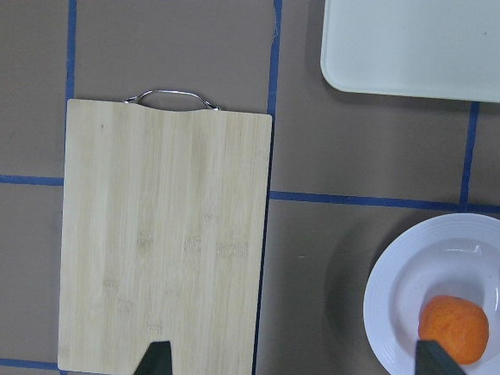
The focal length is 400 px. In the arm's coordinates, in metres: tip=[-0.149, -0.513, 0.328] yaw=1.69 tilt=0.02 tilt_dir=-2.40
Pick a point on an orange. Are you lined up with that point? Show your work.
Orange: pixel (454, 322)
Spot straight below the gripper: (272, 230)
Offset right in the picture ≈ 0.197 m
Offset up in the picture ≈ -0.094 m
Picture right, in the arm's axes = (cos(yaw), sin(yaw)) = (cos(1.69), sin(1.69)) = (-0.119, 0.993)
Picture up, in the arm's axes = (-sin(yaw), cos(yaw)) = (-0.993, -0.119)
Move = offset right × picture right + offset up × picture up = 0.197 × (-0.119, 0.993) + (-0.094) × (-0.993, -0.119) = (0.070, 0.207) m
Goal = tip + move = (-0.149, -0.513) + (0.070, 0.207) = (-0.079, -0.306) m
Length of the move = √(0.070² + 0.207²) = 0.219 m
Lined up (within 0.02 m)? 0.219 ≥ 0.02, so no
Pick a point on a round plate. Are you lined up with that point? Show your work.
Round plate: pixel (454, 254)
Spot straight below the gripper: (272, 230)
Offset right in the picture ≈ 0.219 m
Offset up in the picture ≈ -0.029 m
Picture right, in the arm's axes = (cos(yaw), sin(yaw)) = (cos(1.69), sin(1.69)) = (-0.119, 0.993)
Picture up, in the arm's axes = (-sin(yaw), cos(yaw)) = (-0.993, -0.119)
Move = offset right × picture right + offset up × picture up = 0.219 × (-0.119, 0.993) + (-0.029) × (-0.993, -0.119) = (0.003, 0.221) m
Goal = tip + move = (-0.149, -0.513) + (0.003, 0.221) = (-0.146, -0.292) m
Length of the move = √(0.003² + 0.221²) = 0.221 m
Lined up (within 0.02 m)? 0.221 ≥ 0.02, so no
